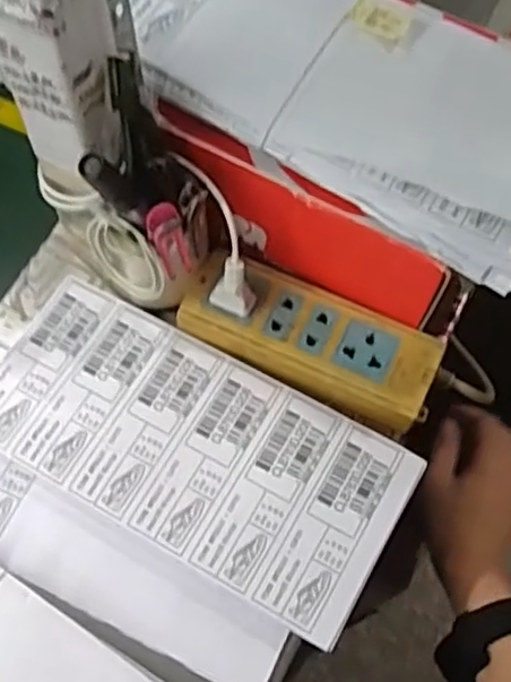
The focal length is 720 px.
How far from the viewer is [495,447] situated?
0.496 m

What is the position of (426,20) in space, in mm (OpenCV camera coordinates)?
(92, -172, 411)

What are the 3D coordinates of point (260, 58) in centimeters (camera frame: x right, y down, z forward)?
(0.2, -14.8, 39.8)

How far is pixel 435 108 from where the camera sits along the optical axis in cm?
39.0

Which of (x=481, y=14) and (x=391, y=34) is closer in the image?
(x=391, y=34)

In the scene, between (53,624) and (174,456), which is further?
(174,456)

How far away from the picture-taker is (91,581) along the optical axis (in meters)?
0.381

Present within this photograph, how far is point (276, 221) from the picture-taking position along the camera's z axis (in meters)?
0.439

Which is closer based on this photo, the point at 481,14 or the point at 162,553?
the point at 162,553

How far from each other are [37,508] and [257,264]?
0.639ft

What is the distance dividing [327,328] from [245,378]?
56mm

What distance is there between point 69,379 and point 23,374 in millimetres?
28

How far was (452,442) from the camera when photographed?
520 millimetres

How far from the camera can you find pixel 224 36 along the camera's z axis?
401 mm

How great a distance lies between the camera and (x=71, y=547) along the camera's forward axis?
0.387 metres

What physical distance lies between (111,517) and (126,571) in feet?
0.101

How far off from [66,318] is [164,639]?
7.90 inches

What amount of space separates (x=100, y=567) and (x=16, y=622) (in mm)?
51

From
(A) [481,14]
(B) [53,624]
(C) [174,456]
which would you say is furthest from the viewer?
(A) [481,14]

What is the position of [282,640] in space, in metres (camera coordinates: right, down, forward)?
(0.014, 0.162, 0.373)

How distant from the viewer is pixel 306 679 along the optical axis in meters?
0.974

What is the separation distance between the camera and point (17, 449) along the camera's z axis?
0.403 metres

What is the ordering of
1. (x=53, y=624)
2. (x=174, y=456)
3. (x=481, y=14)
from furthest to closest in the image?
(x=481, y=14) > (x=174, y=456) > (x=53, y=624)
